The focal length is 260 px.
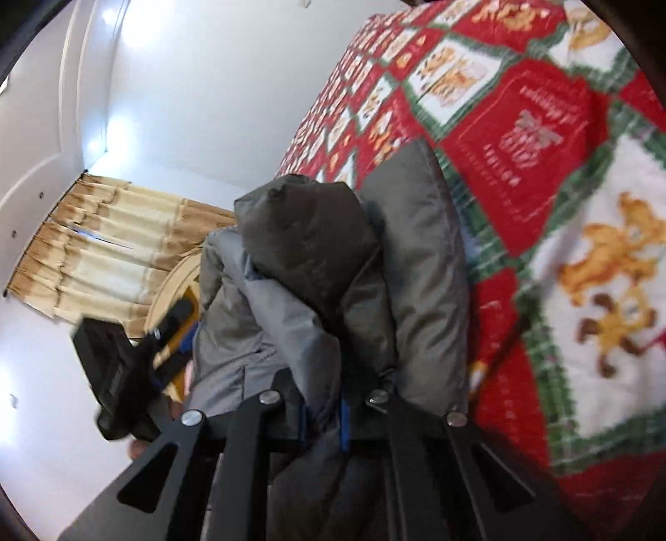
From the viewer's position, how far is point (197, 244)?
1.915 m

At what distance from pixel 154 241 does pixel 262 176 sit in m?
1.243

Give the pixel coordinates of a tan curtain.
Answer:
(96, 250)

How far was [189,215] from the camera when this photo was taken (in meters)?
1.949

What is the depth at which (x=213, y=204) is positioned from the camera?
220.1 centimetres

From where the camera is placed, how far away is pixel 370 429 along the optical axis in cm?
6.9

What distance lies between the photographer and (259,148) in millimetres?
2099

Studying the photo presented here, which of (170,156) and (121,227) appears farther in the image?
(170,156)

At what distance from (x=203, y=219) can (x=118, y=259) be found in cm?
83.0

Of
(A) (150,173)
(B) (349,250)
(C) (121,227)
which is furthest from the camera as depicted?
(A) (150,173)

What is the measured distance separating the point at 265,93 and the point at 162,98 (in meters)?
1.016

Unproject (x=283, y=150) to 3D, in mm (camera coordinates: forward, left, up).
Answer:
(2125, 398, 1242)

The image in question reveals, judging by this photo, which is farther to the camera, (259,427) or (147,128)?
(147,128)

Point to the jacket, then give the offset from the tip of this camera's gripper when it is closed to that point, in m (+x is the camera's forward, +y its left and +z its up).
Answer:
(316,266), offset (-0.023, 0.005, 0.043)

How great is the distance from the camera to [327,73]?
151.1 cm

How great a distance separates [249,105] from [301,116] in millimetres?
466

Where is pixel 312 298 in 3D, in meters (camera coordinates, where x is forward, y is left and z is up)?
(0.107, 0.006, -0.006)

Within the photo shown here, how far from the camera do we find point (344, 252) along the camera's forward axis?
11.0 cm

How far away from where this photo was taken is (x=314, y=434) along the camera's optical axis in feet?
0.260
